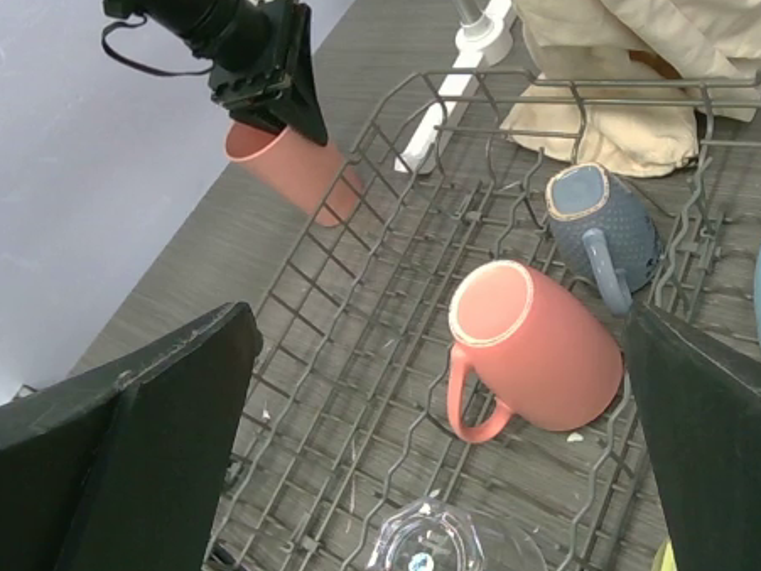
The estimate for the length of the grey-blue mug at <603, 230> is 0.100 m.
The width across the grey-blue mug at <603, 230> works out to 0.063 m.
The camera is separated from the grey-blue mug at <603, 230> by 0.420 m.
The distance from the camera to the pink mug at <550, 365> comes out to 0.379 m.
